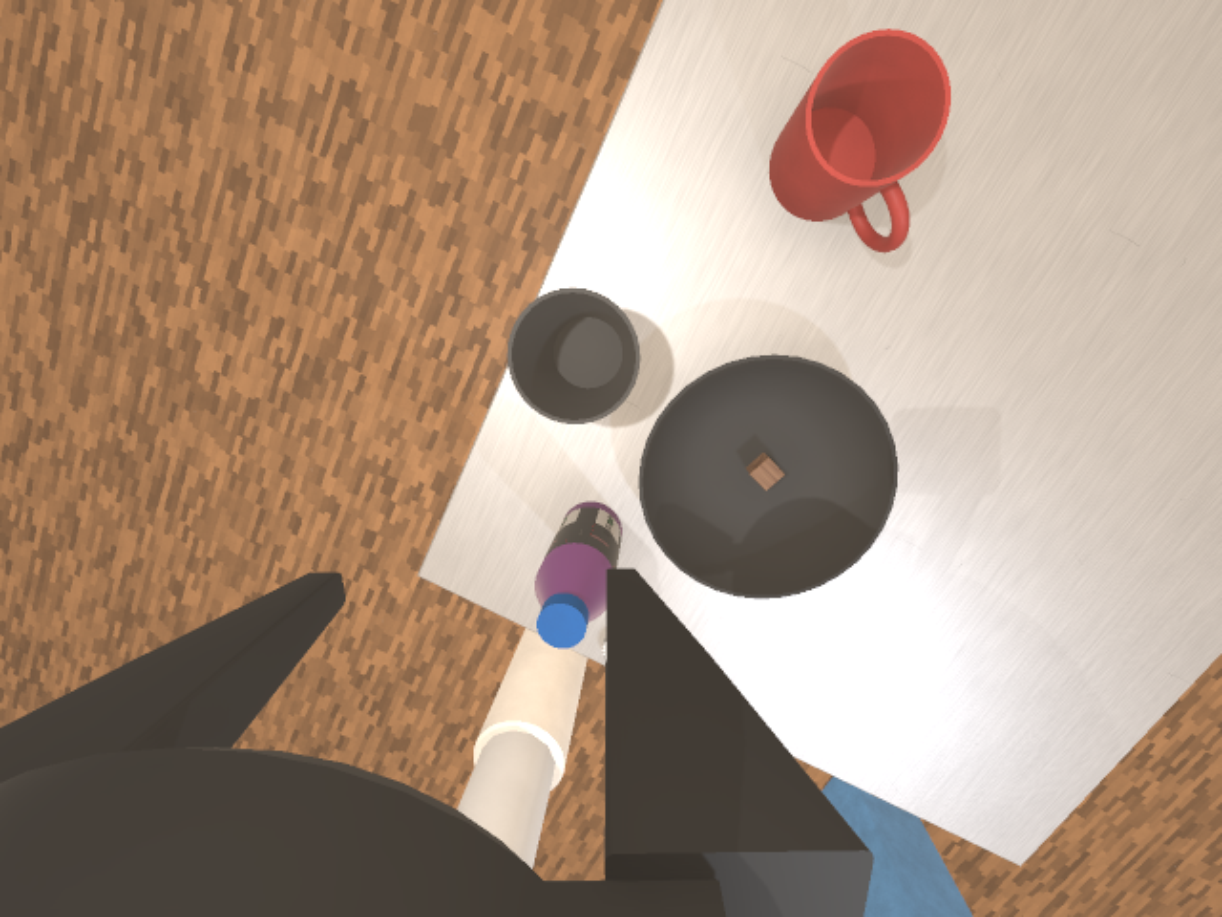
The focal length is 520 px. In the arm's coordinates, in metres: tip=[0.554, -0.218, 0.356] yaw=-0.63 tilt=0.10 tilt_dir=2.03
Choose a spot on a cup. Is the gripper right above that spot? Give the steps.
Cup: pixel (573, 356)
Going straight down, the gripper lands at: (601, 408)
Gap right in the image ≈ -0.021 m
Gap up in the image ≈ 0.042 m
Image right, in the arm's axes = (cos(yaw), sin(yaw)) = (cos(-0.63), sin(-0.63)) = (0.808, -0.589)
Image up, in the arm's axes = (-sin(yaw), cos(yaw)) = (0.589, 0.808)
Move = gap right * image right + gap up * image up = -0.021 * (0.808, -0.589) + 0.042 * (0.589, 0.808) = (0.008, 0.046) m
Goal = tip + move = (0.554, -0.218) + (0.008, 0.046) = (0.562, -0.172) m
Distance to move = sqrt(0.008^2 + 0.046^2) = 0.047 m
Lined up (within 0.02 m)? 0.047 >= 0.02, so no
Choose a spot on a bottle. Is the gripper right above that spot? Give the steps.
Bottle: pixel (577, 574)
Going straight down, the gripper lands at: (601, 408)
Gap right in the image ≈ -0.004 m
Gap up in the image ≈ -0.090 m
Image right, in the arm's axes = (cos(yaw), sin(yaw)) = (cos(-0.63), sin(-0.63)) = (0.808, -0.589)
Image up, in the arm's axes = (-sin(yaw), cos(yaw)) = (0.589, 0.808)
Move = gap right * image right + gap up * image up = -0.004 * (0.808, -0.589) + (-0.090) * (0.589, 0.808) = (-0.056, -0.070) m
Goal = tip + move = (0.554, -0.218) + (-0.056, -0.070) = (0.498, -0.288) m
Distance to move = sqrt((-0.056)^2 + (-0.070)^2) = 0.090 m
Lined up (within 0.02 m)? 0.090 >= 0.02, so no
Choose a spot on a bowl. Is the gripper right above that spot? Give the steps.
Bowl: pixel (799, 509)
Going straight down, the gripper lands at: (601, 408)
Gap right in the image ≈ 0.165 m
Gap up in the image ≈ -0.084 m
Image right, in the arm's axes = (cos(yaw), sin(yaw)) = (cos(-0.63), sin(-0.63)) = (0.808, -0.589)
Image up, in the arm's axes = (-sin(yaw), cos(yaw)) = (0.589, 0.808)
Move = gap right * image right + gap up * image up = 0.165 * (0.808, -0.589) + (-0.084) * (0.589, 0.808) = (0.084, -0.165) m
Goal = tip + move = (0.554, -0.218) + (0.084, -0.165) = (0.638, -0.383) m
Distance to move = sqrt(0.084^2 + (-0.165)^2) = 0.185 m
Lined up (within 0.02 m)? 0.185 >= 0.02, so no
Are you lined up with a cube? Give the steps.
Cube: pixel (764, 470)
Going straight down, the gripper lands at: (601, 408)
Gap right in the image ≈ 0.131 m
Gap up in the image ≈ -0.047 m
Image right, in the arm's axes = (cos(yaw), sin(yaw)) = (cos(-0.63), sin(-0.63)) = (0.808, -0.589)
Image up, in the arm's axes = (-sin(yaw), cos(yaw)) = (0.589, 0.808)
Move = gap right * image right + gap up * image up = 0.131 * (0.808, -0.589) + (-0.047) * (0.589, 0.808) = (0.078, -0.115) m
Goal = tip + move = (0.554, -0.218) + (0.078, -0.115) = (0.632, -0.333) m
Distance to move = sqrt(0.078^2 + (-0.115)^2) = 0.139 m
Lined up (within 0.02 m)? 0.139 >= 0.02, so no
